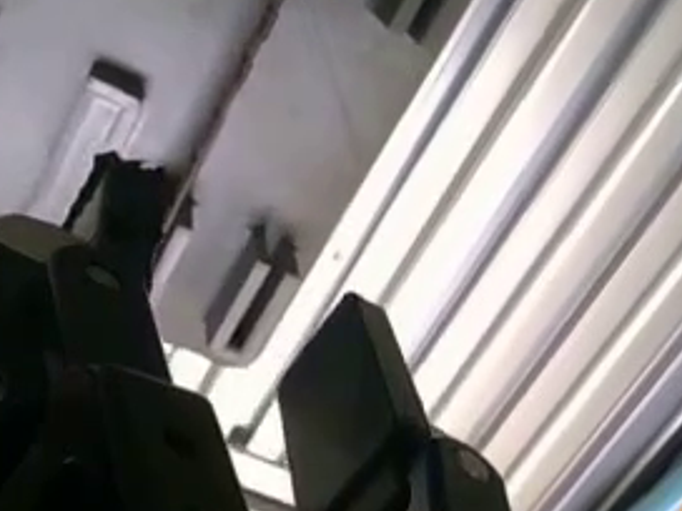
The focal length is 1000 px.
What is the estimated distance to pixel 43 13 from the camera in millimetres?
276

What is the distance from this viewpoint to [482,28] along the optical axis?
0.306m

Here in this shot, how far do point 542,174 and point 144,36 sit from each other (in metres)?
0.133

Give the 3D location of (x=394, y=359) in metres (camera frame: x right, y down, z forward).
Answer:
(0.007, 0.015, 0.139)

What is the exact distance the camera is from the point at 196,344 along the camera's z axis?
325 millimetres

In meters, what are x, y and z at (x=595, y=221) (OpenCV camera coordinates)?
(0.081, -0.010, 0.338)

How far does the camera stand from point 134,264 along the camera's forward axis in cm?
11.9

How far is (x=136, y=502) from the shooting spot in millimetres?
76

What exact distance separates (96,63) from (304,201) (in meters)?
0.076

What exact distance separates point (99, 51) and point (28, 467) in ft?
0.700

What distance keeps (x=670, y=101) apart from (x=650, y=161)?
19mm

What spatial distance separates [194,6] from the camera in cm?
28.2

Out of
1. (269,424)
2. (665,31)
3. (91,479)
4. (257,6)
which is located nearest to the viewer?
(91,479)

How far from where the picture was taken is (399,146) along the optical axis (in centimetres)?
31.7

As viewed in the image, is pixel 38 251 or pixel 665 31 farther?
pixel 665 31

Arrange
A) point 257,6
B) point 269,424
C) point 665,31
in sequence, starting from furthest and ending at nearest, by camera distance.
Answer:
point 269,424
point 665,31
point 257,6

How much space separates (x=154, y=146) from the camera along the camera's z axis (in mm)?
297

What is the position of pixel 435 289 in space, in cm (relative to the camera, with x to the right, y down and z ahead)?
(3.0, 1.2, 34.0)

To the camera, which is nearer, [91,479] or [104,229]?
[91,479]

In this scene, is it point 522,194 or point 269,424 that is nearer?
point 522,194

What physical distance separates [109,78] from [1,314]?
7.79 inches

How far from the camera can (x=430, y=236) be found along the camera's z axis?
332 mm

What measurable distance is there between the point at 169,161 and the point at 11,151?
48 millimetres
